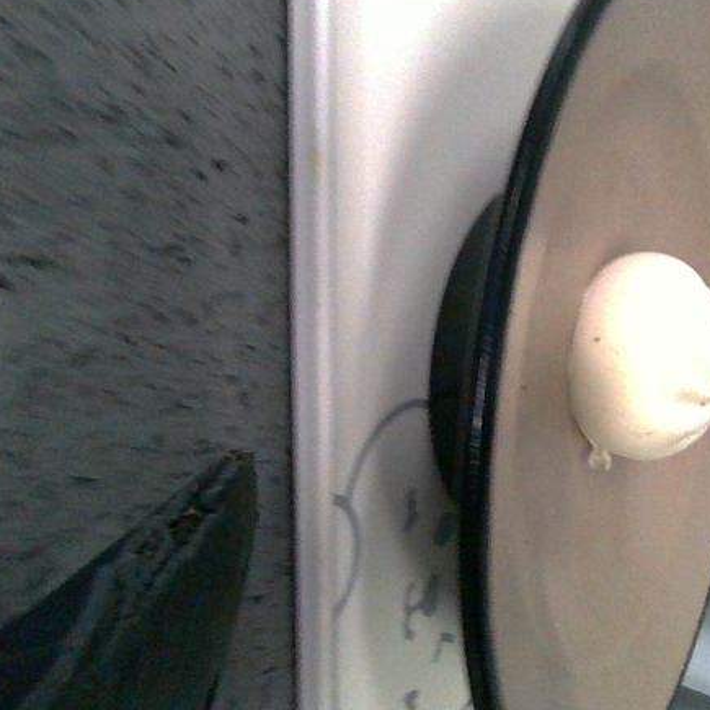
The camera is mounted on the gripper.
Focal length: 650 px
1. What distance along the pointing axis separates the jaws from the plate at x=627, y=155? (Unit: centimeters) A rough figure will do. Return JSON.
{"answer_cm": 10}
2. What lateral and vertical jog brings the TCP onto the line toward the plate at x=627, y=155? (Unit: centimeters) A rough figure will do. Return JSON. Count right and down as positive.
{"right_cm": 4, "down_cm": -2}
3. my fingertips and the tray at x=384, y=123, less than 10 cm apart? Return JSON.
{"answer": true}
